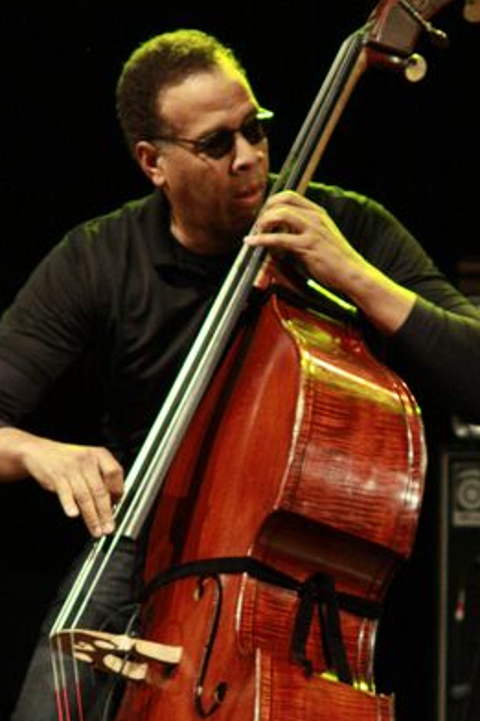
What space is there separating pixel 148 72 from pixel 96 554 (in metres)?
1.09

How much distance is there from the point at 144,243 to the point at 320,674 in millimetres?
1422

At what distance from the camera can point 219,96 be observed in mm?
7221

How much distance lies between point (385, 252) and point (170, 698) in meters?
1.28

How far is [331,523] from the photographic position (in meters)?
6.32

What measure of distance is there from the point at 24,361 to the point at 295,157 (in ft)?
2.42

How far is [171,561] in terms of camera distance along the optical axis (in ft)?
21.3

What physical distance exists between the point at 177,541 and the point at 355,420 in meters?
0.33

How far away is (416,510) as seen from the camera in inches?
256

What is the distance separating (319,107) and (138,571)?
758 millimetres

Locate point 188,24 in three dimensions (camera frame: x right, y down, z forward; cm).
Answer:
(-14, -90, 1217)

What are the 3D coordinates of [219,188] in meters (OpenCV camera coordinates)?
(-0.03, -0.27, 7.20)

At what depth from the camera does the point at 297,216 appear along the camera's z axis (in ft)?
21.7

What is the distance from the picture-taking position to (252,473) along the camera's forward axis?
635cm

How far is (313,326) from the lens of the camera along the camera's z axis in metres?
6.63

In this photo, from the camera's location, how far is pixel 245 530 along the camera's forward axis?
6.28 metres

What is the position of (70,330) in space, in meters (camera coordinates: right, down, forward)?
(-0.28, -0.05, 7.42)

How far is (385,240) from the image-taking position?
728cm
